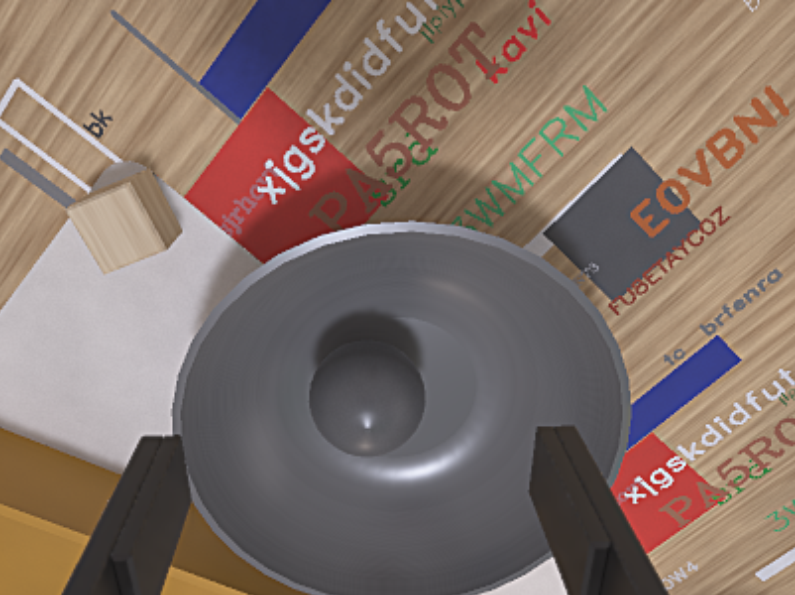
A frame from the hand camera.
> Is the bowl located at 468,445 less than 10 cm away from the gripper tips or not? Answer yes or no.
no
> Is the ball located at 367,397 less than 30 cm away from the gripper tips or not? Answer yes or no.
yes
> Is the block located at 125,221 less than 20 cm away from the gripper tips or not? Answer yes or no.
yes
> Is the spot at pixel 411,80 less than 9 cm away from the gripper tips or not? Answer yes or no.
no
